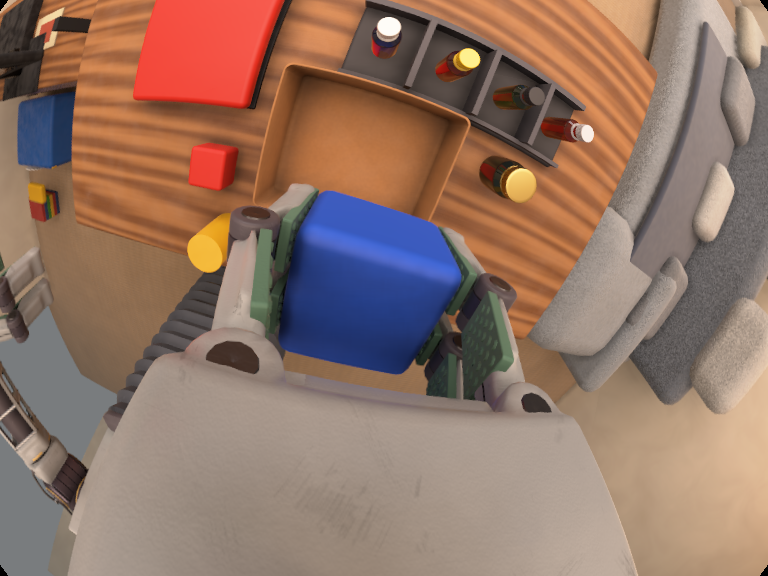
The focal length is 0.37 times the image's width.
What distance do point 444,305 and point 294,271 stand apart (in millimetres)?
54

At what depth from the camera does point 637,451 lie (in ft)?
4.183

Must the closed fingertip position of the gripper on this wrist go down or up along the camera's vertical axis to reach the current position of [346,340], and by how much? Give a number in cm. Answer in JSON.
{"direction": "down", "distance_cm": 3.0}

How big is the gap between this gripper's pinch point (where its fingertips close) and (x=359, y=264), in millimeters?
39

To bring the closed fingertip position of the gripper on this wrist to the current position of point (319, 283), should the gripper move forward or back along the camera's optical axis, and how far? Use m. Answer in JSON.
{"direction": "back", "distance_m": 0.035}

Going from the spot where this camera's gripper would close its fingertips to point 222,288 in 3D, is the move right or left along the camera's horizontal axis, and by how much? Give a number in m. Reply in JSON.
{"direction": "left", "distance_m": 0.027}

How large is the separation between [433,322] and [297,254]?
55 mm

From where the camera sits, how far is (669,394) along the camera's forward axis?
94.8cm

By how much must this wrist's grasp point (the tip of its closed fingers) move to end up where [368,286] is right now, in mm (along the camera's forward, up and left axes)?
(-34, -9, -4)

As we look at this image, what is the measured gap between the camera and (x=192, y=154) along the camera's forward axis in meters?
0.305

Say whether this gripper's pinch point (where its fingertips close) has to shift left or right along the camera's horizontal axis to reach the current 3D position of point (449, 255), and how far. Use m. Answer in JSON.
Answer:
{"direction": "right", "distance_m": 0.033}

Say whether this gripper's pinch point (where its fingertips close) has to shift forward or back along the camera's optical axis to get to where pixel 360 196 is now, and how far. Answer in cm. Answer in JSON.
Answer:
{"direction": "forward", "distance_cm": 27.8}

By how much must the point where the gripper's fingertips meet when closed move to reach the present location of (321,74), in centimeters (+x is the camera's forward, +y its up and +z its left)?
(14.0, 24.6, 6.6)

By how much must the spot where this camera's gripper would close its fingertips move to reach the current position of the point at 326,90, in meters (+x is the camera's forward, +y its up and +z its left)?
(0.189, 0.258, 0.069)

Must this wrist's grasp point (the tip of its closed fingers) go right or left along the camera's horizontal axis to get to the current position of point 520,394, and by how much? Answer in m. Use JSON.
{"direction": "right", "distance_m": 0.037}

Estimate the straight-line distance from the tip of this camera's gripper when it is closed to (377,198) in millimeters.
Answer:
307

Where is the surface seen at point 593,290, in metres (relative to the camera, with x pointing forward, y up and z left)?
(1.063, -0.011, -0.959)

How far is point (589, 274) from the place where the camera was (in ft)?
3.433

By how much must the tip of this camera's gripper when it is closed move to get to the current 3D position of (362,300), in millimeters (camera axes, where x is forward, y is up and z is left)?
(-30, -14, -1)

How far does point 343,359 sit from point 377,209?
65mm
